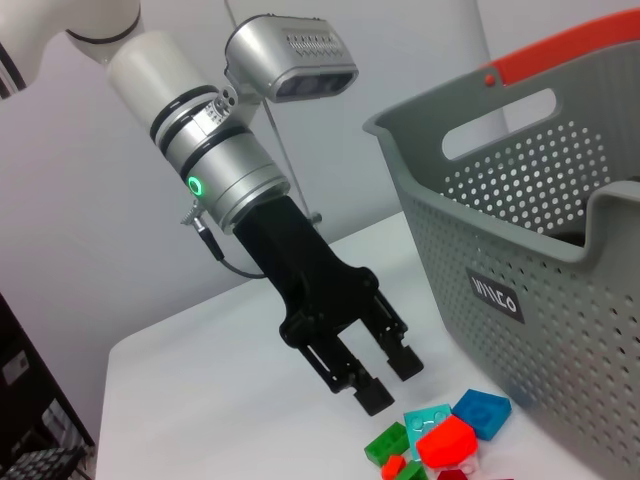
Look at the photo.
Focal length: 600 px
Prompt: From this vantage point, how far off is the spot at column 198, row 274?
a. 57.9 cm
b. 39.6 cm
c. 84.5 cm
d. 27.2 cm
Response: c.

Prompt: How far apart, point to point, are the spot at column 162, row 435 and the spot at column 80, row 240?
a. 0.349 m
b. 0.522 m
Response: a.

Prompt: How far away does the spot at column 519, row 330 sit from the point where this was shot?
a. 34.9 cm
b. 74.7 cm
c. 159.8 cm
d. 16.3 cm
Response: a.

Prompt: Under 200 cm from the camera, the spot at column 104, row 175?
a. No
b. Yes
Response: b.

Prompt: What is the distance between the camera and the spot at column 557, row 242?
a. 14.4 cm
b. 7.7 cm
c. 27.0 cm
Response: c.

